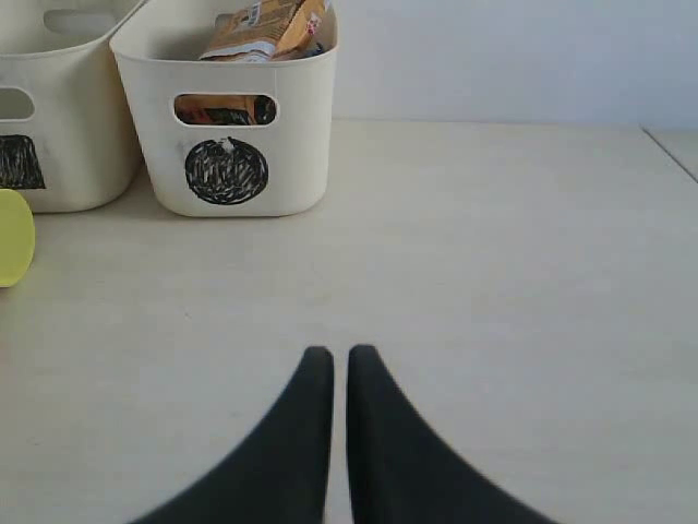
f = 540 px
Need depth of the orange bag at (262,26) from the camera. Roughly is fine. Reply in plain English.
The orange bag at (262,26) is at a depth of 50 centimeters.
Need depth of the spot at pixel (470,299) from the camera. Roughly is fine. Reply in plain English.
The spot at pixel (470,299) is at a depth of 40 centimeters.
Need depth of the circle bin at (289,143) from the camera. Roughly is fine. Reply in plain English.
The circle bin at (289,143) is at a depth of 44 centimeters.
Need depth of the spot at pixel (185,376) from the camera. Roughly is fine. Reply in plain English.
The spot at pixel (185,376) is at a depth of 34 centimeters.
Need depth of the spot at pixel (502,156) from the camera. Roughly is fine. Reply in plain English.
The spot at pixel (502,156) is at a depth of 60 centimeters.
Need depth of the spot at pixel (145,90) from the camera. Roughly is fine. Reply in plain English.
The spot at pixel (145,90) is at a depth of 40 centimeters.
